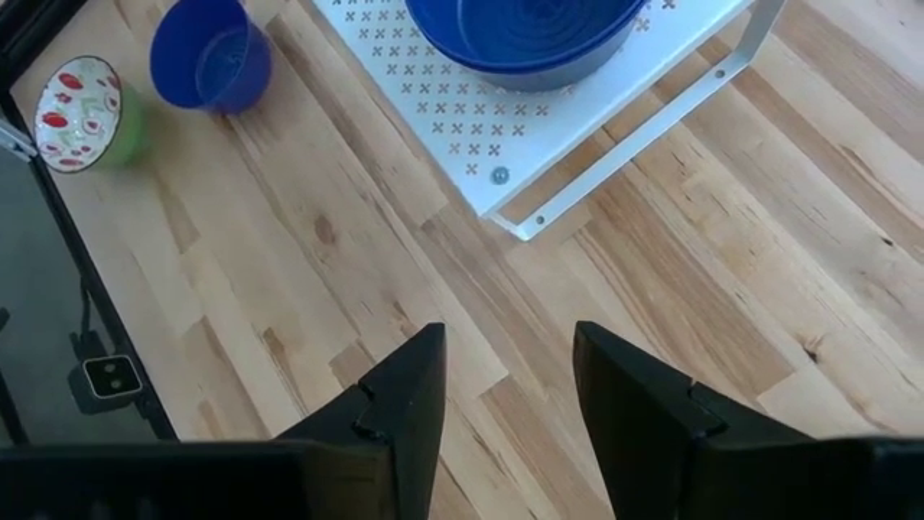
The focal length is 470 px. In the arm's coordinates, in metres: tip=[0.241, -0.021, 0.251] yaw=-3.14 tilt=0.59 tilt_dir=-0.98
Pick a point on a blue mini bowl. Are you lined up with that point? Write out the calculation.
Blue mini bowl: at (534, 44)
Spot straight below the gripper: (605, 326)
Gap right in the picture ≈ -0.019 m
Gap up in the picture ≈ 0.144 m
Picture right, in the arm's axes = (cos(yaw), sin(yaw)) = (cos(-3.14), sin(-3.14)) = (-1.000, -0.002)
Picture up, in the arm's axes = (-sin(yaw), cos(yaw)) = (0.002, -1.000)
Move = gap right × picture right + gap up × picture up = -0.019 × (-1.000, -0.002) + 0.144 × (0.002, -1.000) = (0.019, -0.144) m
Goal = tip + move = (0.241, -0.021) + (0.019, -0.144) = (0.260, -0.165) m
Distance to move = √(0.019² + (-0.144)²) = 0.145 m
Lined up (within 0.02 m)? 0.145 ≥ 0.02, so no
